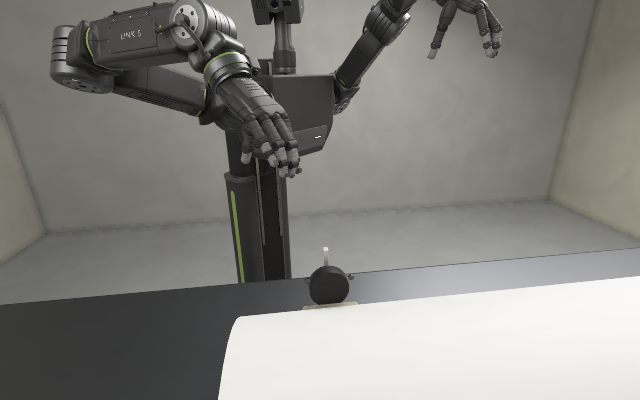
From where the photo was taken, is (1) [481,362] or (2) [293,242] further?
(2) [293,242]

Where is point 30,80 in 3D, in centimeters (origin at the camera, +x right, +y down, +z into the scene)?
(-204.8, -84.5, 231.5)

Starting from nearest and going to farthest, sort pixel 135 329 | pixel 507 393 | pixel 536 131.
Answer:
1. pixel 507 393
2. pixel 135 329
3. pixel 536 131

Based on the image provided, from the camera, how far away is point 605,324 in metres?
0.231

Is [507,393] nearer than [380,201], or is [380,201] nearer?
[507,393]

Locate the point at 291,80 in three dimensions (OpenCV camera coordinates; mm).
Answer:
(-75, -316, 866)

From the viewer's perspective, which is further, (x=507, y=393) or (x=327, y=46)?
(x=327, y=46)

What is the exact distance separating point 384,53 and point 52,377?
8.747 ft

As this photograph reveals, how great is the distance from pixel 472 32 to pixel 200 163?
95.06 inches

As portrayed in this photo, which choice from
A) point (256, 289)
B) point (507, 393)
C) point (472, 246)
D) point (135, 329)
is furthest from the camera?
point (472, 246)

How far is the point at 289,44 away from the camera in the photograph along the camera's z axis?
0.899m

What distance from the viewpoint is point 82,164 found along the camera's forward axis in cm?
255.8

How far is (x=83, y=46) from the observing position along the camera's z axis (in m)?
0.498

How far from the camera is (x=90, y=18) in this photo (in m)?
2.233

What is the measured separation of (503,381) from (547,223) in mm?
3098

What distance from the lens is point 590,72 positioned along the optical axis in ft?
8.951

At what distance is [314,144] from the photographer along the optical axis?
3.338ft

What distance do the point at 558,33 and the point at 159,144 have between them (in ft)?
10.995

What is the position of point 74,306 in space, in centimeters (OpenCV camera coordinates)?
(-47.1, 20.4, 62.8)

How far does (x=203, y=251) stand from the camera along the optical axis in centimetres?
238.4

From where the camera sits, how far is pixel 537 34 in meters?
2.662

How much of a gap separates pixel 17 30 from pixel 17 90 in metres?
0.399

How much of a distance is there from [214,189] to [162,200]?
43.8 centimetres
